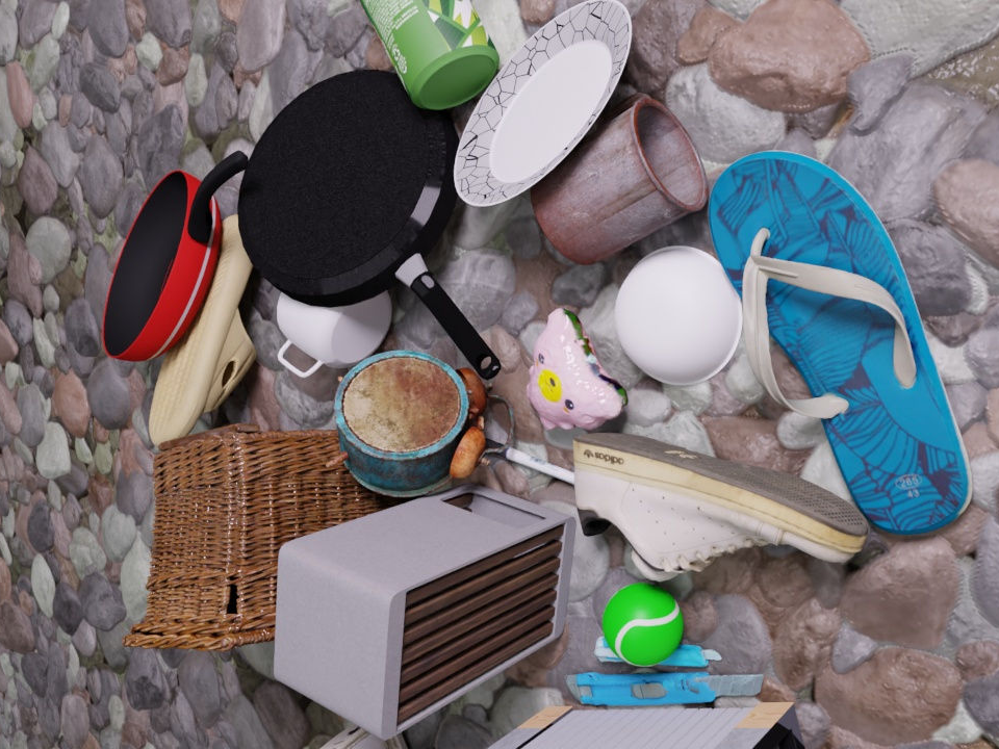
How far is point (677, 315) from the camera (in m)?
0.716
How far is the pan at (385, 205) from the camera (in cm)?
83.2
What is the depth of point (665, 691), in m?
0.793
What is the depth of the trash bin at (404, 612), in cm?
78.2
